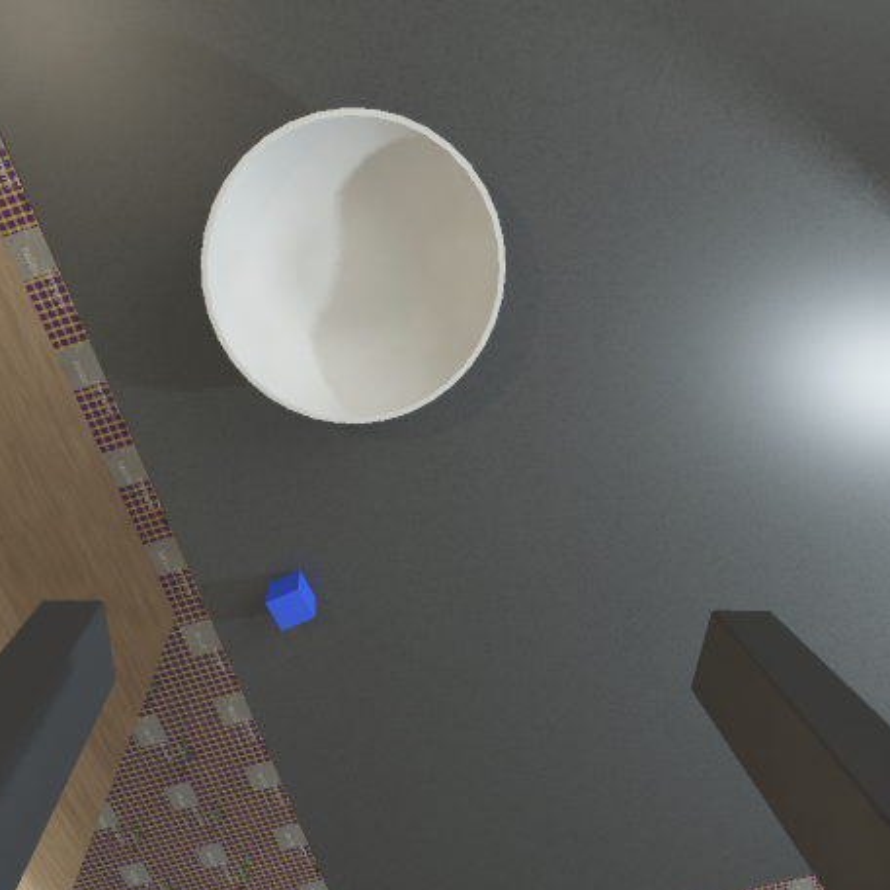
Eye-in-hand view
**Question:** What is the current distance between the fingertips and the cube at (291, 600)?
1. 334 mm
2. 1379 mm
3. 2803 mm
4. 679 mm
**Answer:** 1

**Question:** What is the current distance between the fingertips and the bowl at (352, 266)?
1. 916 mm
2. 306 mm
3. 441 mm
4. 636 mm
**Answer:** 2

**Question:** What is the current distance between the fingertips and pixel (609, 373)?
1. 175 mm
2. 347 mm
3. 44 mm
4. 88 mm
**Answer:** 2

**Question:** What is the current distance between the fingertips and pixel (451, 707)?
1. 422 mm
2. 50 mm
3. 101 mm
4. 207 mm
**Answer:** 1

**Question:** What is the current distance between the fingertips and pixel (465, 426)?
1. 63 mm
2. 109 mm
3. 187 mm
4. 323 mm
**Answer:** 4

